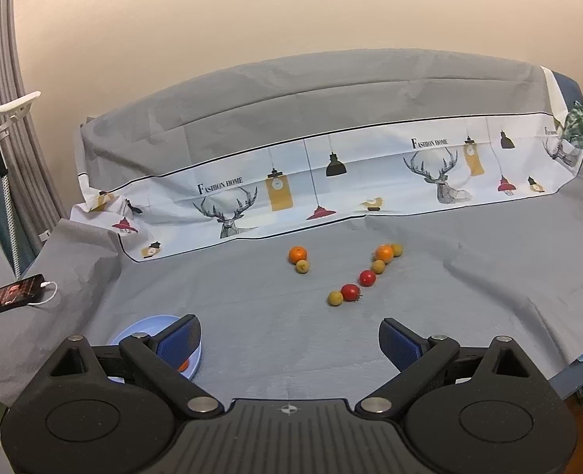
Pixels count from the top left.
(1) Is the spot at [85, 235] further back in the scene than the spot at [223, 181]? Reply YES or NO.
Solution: NO
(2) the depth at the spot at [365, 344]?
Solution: The camera is 41.1 cm from the spot at [365, 344].
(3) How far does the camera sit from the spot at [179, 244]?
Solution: 76.2 cm, roughly.
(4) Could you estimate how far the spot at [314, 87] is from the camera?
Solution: Depth: 70.6 cm.
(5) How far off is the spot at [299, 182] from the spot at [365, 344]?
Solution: Roughly 49.5 cm.
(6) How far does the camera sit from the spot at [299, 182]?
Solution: 78.8 cm, roughly.
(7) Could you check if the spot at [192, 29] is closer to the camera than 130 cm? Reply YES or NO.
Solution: YES
